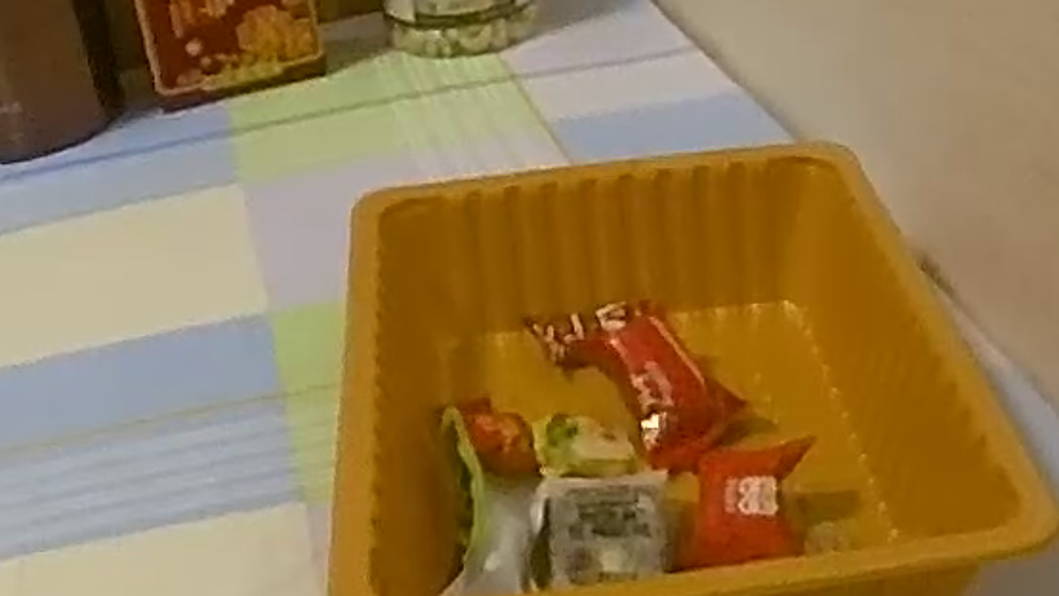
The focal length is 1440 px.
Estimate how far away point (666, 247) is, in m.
0.618
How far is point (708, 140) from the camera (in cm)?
76.7
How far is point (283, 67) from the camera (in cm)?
87.7
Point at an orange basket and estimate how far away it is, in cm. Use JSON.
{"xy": [771, 255], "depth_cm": 61.9}
